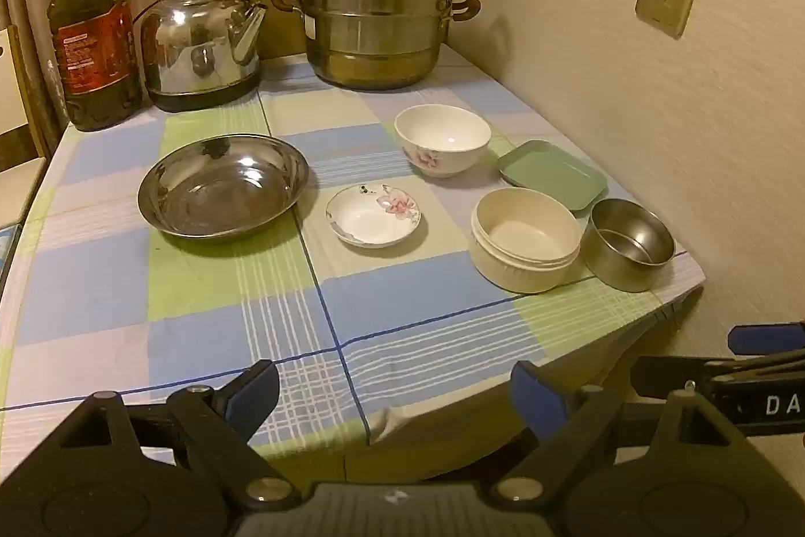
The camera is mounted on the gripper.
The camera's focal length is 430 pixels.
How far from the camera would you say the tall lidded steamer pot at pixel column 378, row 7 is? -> 61.9 cm
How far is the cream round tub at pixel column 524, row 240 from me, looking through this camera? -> 48.5 cm
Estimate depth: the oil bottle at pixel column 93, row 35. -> 50.6 cm
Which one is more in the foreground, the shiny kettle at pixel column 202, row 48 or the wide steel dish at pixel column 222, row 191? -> the wide steel dish
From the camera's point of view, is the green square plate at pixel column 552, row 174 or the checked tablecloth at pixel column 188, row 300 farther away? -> the green square plate
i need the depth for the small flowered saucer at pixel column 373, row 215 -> 49.8 cm
